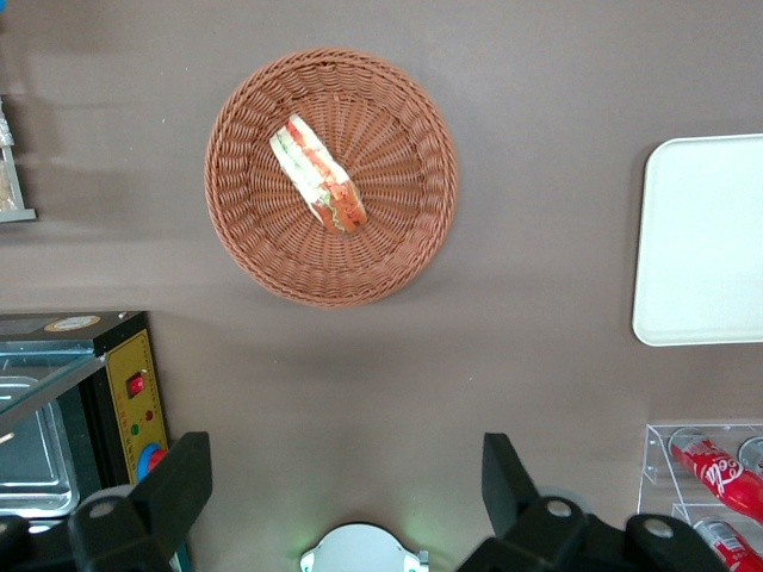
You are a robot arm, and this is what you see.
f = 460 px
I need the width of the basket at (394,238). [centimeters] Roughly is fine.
Approximately 29 centimeters.
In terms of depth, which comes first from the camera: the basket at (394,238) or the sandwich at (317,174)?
The sandwich sits closer.
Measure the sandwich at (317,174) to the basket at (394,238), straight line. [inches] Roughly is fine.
Straight line: 6 inches.
